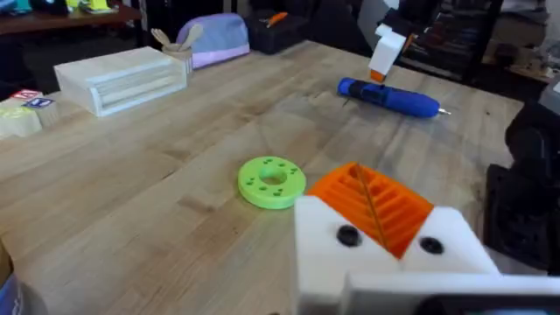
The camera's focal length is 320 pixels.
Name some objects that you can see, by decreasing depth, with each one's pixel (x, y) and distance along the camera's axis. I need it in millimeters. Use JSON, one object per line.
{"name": "purple gray pouch", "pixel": [224, 37], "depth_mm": 769}
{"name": "wooden spoon", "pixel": [196, 31], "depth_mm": 667}
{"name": "blue screwdriver", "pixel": [408, 103], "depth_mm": 651}
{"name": "white wooden box", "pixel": [104, 86], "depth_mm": 530}
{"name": "wooden block", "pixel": [24, 95], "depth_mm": 499}
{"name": "wooden block", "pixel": [46, 109], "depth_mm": 485}
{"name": "wooden block", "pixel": [19, 121], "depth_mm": 455}
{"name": "green plastic ring", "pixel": [265, 182], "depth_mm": 434}

